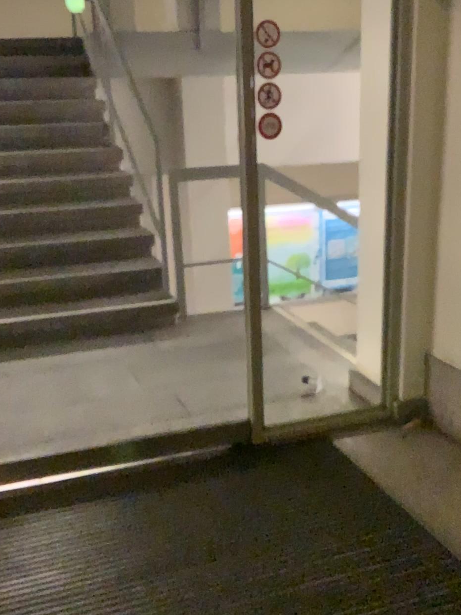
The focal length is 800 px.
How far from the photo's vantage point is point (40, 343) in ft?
15.8

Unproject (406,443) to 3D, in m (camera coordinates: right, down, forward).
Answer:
(0.74, 0.57, 3.27)

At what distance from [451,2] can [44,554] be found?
7.98ft

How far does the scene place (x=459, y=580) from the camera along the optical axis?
2.33 meters

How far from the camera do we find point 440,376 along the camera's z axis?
336 cm

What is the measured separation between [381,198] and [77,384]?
1.83 metres

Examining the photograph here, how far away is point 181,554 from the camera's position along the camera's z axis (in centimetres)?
255

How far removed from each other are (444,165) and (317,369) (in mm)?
1397

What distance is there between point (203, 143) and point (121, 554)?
3066 mm

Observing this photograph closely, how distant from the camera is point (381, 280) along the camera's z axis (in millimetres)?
3383

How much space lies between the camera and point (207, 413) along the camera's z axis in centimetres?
372

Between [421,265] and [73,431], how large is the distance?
166 cm

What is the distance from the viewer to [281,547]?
2.57 m

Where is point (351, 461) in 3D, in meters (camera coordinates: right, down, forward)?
(0.48, 0.61, 3.12)

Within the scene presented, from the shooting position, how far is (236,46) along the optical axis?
289cm

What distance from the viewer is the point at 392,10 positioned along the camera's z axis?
308 cm

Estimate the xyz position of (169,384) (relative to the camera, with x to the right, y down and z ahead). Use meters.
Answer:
(-0.31, 0.39, 4.06)
